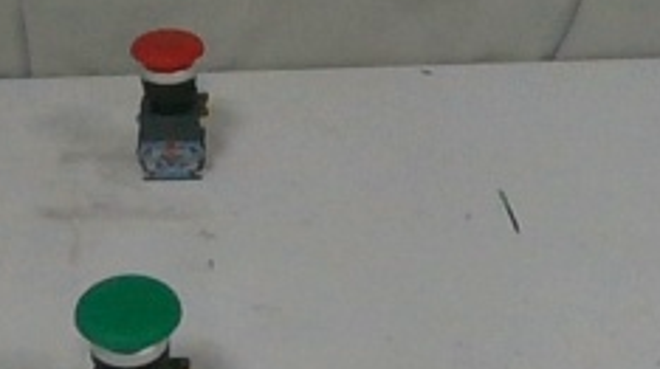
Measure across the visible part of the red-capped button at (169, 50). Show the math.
Real size ≈ 3.8 cm
Endpoints: (131, 50), (204, 50)
Size in pixels = 204 − 131 = 73 px
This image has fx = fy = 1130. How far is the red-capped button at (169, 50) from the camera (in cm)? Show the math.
Distance from the camera = focal length × real size / size in pixels = 1130 × 3.8 / 73 = 58.8 cm
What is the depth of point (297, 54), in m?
0.699
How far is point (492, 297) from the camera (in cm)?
52.0
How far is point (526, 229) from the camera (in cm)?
56.5
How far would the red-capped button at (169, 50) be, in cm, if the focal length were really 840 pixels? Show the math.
Distance from the camera = focal length × real size / size in pixels = 840 × 3.8 / 73 = 43.7 cm
